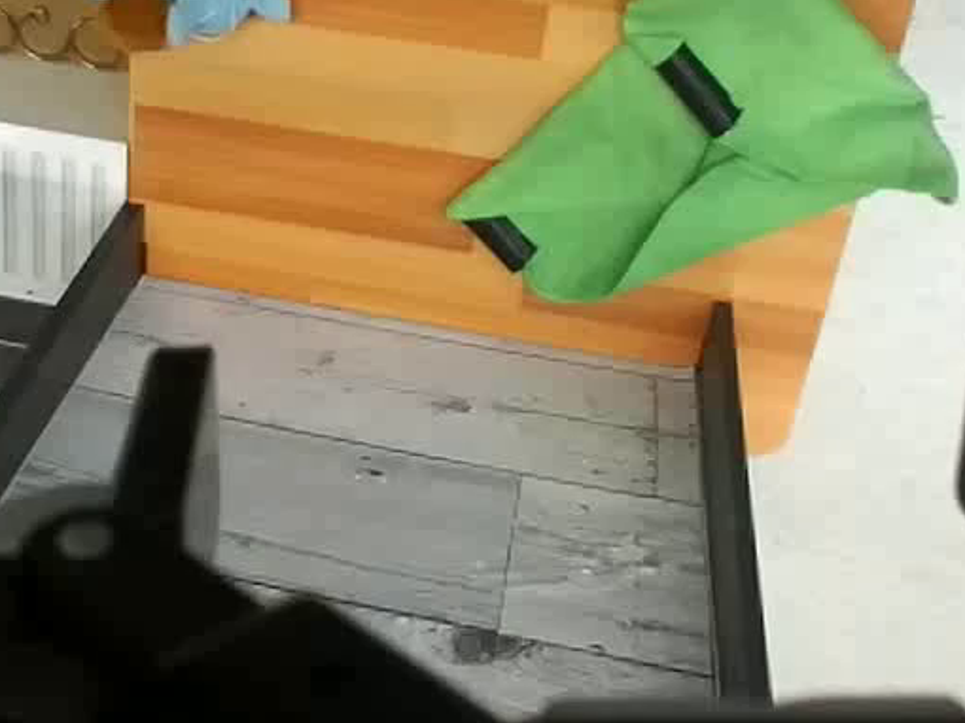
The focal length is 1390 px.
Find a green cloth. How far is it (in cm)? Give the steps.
Pixel: (636, 197)
Edge pixels: (533, 242), (883, 49)
Span in pixels = √((883 - 533)² + (242 - 49)²) = 400 px
Physical span ≈ 19.9 cm
Depth = focal length × physical span / span in pixels = 1390 × 19.9 / 400 = 69.2 cm
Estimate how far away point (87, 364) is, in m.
0.747
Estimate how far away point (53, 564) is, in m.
0.110
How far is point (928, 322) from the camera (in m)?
1.363
